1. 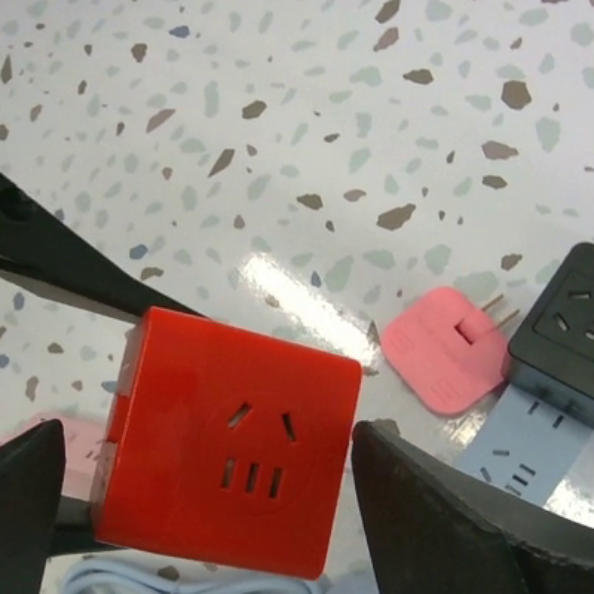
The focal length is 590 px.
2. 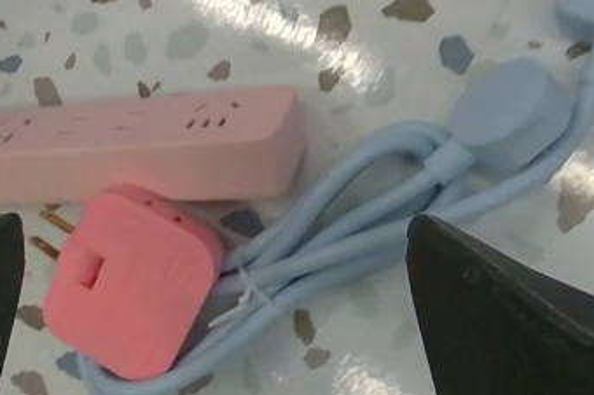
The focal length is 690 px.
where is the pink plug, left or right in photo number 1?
Right
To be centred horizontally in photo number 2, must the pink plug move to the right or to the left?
Right
